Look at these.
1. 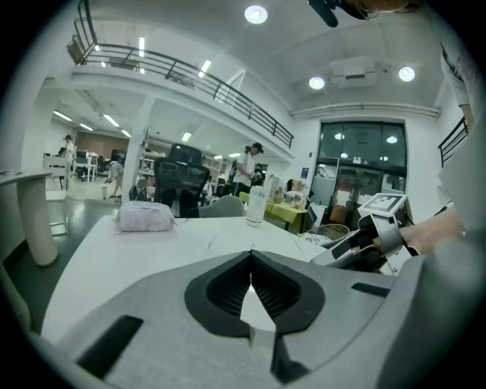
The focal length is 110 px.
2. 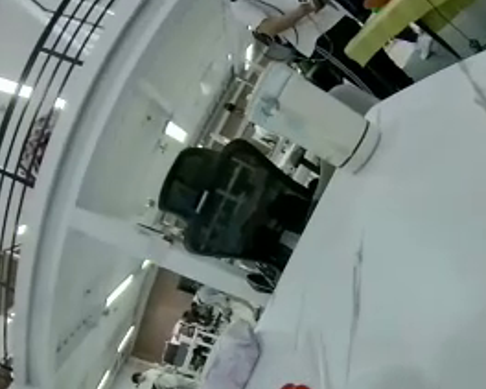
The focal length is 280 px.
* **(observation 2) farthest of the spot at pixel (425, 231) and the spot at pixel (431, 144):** The spot at pixel (431, 144).
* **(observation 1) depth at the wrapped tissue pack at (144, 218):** 0.24 meters.
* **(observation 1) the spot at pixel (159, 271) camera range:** 0.16 meters.
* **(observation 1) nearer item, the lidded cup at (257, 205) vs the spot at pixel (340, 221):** The lidded cup at (257, 205).
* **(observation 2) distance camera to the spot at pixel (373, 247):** 0.24 meters.
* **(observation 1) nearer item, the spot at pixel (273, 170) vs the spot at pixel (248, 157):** The spot at pixel (248, 157).
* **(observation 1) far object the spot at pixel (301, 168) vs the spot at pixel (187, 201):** The spot at pixel (301, 168).
